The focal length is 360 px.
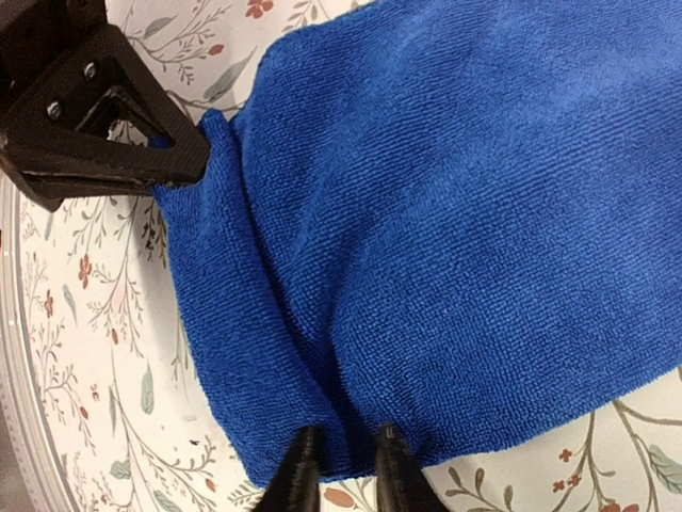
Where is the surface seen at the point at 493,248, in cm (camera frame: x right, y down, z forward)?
(3.7, -0.1, 8.5)

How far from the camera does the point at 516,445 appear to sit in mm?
80

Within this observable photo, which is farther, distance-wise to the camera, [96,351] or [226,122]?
[96,351]

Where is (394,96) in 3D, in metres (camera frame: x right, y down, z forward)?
(0.015, -0.044, 0.096)

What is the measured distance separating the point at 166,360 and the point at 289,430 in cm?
7.8

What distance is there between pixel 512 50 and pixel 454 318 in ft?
0.259

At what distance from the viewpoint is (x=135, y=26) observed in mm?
183

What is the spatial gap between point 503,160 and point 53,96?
14.7 cm

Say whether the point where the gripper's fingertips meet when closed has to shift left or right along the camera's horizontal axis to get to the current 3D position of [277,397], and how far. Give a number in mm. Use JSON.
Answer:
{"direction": "left", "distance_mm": 19}

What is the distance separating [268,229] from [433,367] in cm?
6.1

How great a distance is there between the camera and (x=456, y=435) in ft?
0.283

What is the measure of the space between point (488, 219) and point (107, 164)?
0.390 feet

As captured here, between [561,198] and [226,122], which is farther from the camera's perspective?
[226,122]

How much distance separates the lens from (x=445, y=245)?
89mm

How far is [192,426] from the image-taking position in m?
0.131

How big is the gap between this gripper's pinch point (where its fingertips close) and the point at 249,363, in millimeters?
35

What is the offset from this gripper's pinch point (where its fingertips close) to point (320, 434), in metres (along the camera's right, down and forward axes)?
(-0.007, -0.004, -0.005)

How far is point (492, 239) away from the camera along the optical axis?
0.278ft

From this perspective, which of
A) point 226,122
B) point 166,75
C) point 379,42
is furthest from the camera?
point 166,75

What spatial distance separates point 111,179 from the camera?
0.113 m

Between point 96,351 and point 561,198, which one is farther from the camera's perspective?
point 96,351

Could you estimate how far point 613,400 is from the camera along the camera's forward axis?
0.254 feet

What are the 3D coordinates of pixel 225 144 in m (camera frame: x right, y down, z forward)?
(-0.041, -0.038, 0.118)

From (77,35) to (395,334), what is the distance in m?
0.155

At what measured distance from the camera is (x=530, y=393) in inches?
3.13

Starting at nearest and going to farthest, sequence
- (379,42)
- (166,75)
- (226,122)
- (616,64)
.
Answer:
(616,64)
(379,42)
(226,122)
(166,75)

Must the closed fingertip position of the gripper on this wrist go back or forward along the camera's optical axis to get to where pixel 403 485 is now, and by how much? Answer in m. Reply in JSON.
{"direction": "back", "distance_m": 0.029}
